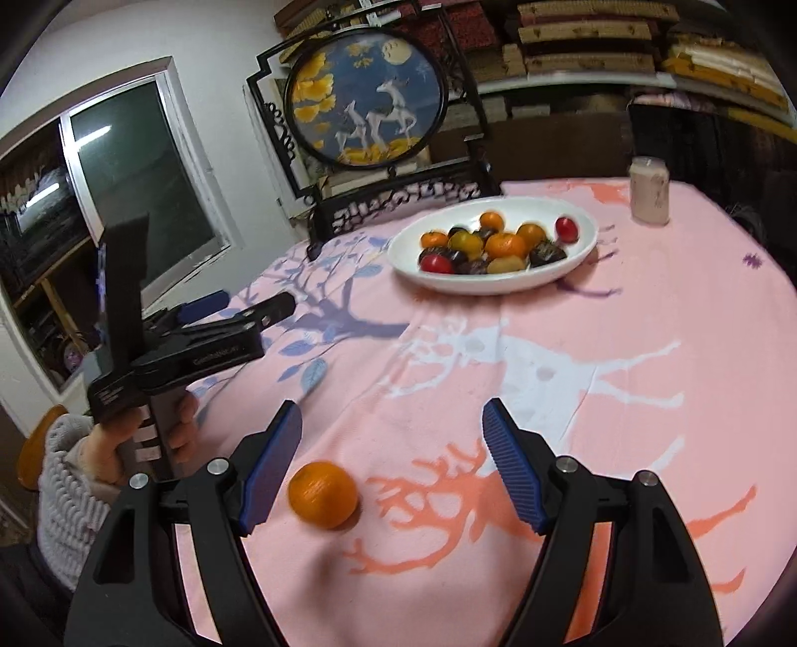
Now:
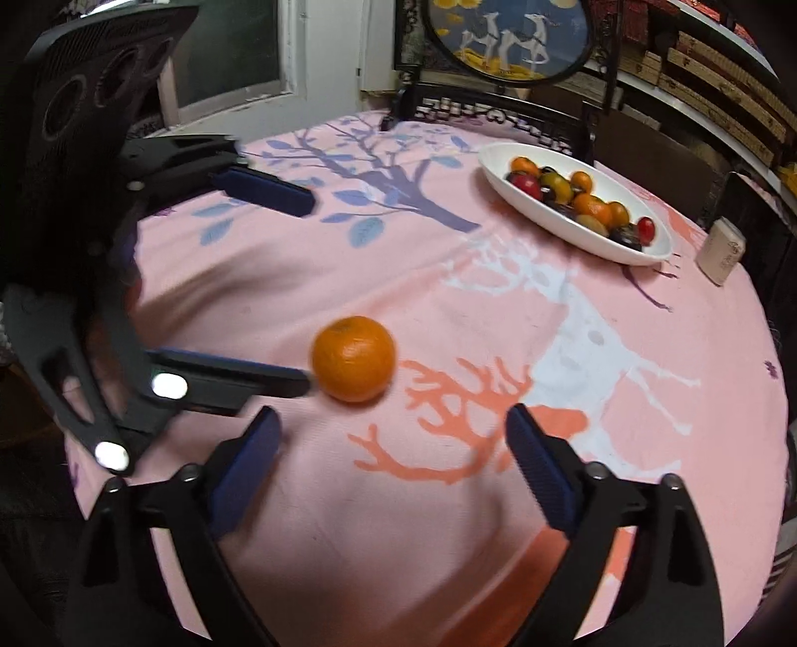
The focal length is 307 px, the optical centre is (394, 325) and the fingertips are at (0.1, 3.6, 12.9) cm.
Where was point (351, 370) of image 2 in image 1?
[315, 506]
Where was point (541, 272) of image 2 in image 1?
[474, 339]
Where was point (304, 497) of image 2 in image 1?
[308, 611]
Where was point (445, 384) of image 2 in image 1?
[405, 487]
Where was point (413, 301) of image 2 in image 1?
[363, 426]
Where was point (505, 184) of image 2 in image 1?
[414, 274]
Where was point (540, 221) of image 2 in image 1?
[459, 290]
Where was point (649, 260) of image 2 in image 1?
[577, 260]
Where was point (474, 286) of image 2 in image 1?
[414, 387]
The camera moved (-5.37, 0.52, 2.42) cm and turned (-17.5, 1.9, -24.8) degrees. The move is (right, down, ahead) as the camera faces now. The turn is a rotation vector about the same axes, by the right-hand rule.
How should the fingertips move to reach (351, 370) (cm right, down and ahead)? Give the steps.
Match in image 1: (315, 506)
Lens distortion: too large to triangulate
Depth by eye ≈ 12.7 cm
Right of the camera = (x - centre x) × depth / focal length = (351 - 394) × 12.7 / 307 = -1.8 cm
Down from the camera = (y - centre y) × depth / focal length = (370 - 325) × 12.7 / 307 = 1.9 cm
Offset = (right, down, depth) - fingertips = (-1.8, 1.9, 12.7) - (0.1, 3.6, 12.9) = (-1.9, -1.7, -0.2) cm
Between the fingers? maybe
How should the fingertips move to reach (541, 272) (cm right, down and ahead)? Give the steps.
Match in image 1: (474, 339)
Lens distortion: too large to triangulate
Depth by eye ≈ 22.1 cm
Right of the camera ≈ 11.6 cm
Down from the camera ≈ -4.2 cm
Offset = (right, down, depth) - fingertips = (11.6, -4.2, 22.1) - (0.1, 3.6, 12.9) = (11.5, -7.8, 9.2) cm
Between the fingers? no
